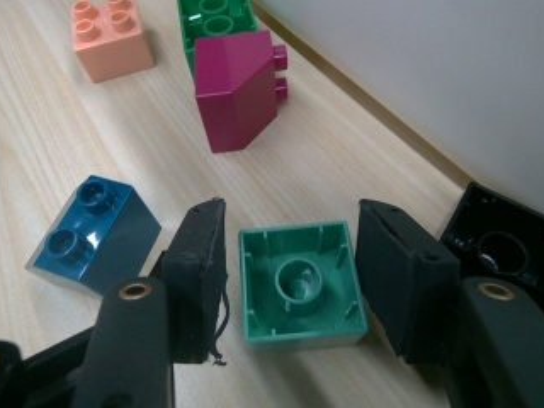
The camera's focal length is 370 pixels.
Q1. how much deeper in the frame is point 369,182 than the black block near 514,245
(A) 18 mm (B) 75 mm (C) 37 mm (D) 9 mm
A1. (C)

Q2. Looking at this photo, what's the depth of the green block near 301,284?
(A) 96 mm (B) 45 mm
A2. (A)

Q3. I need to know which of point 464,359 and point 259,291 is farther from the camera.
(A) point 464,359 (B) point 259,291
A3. (B)

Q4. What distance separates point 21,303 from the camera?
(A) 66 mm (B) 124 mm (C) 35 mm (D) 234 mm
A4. (B)

